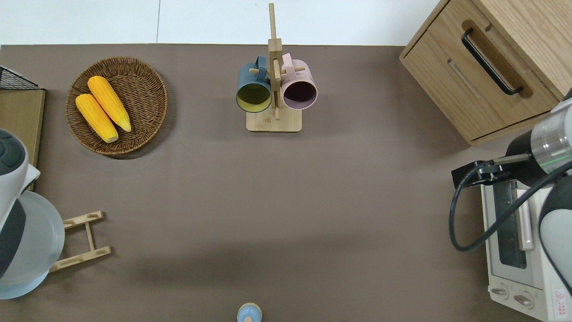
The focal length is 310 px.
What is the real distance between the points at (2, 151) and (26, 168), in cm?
3.3
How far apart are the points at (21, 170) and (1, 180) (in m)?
0.02
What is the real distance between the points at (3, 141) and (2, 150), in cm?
1.3
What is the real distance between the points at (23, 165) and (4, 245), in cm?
8.6
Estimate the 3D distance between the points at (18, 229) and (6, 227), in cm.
1.6
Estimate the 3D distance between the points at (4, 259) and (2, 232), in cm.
2.8
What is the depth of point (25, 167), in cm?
35.0
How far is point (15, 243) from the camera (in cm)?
33.7
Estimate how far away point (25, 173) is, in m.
0.36
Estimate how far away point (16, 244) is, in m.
0.34
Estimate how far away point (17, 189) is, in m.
0.35
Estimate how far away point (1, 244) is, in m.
0.32
